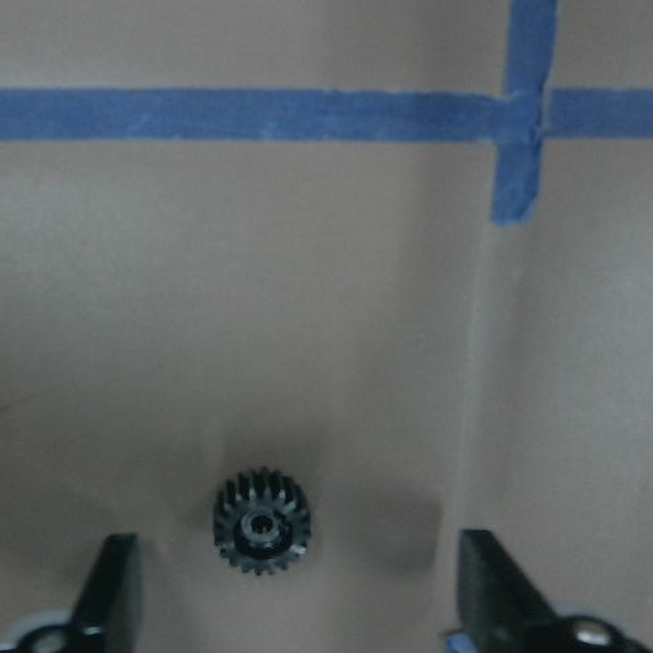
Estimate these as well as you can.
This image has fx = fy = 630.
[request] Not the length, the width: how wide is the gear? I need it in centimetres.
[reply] 2.2 centimeters.
